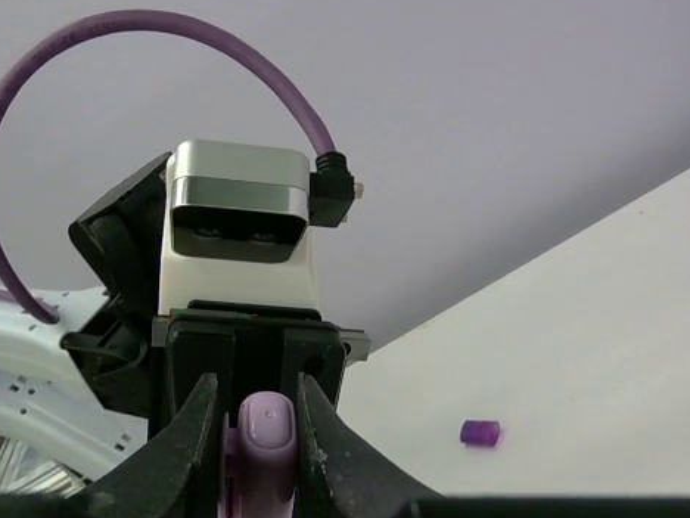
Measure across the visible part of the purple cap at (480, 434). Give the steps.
Physical size ≈ 3.7 cm
Edges: (459, 434), (500, 434)
Apparent size = 500 − 459 = 41 px
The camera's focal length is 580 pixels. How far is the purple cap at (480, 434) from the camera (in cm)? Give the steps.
Depth = focal length × physical size / apparent size = 580 × 3.7 / 41 = 52.3 cm
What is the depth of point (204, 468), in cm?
10.4
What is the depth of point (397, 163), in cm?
70.8
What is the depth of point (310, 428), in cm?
10.8
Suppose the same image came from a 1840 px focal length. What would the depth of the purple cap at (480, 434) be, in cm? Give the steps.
Depth = focal length × physical size / apparent size = 1840 × 3.7 / 41 = 166.0 cm
